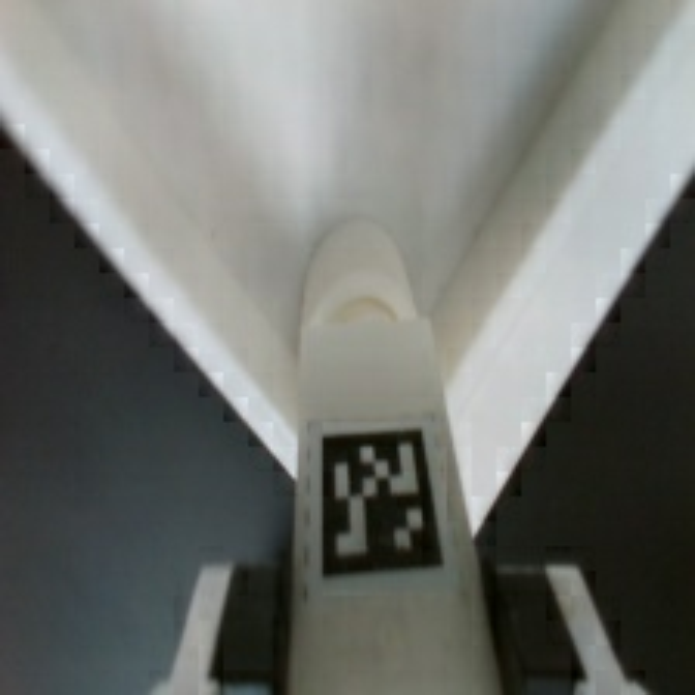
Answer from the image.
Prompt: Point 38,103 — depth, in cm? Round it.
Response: I'd estimate 10 centimeters.

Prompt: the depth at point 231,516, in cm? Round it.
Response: I'd estimate 16 centimeters.

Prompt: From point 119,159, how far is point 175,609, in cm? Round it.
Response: 9 centimeters or so.

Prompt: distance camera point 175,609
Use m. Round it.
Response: Close to 0.17 meters.

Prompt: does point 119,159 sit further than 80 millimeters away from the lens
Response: yes

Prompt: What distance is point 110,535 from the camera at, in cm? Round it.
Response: Approximately 16 centimeters.

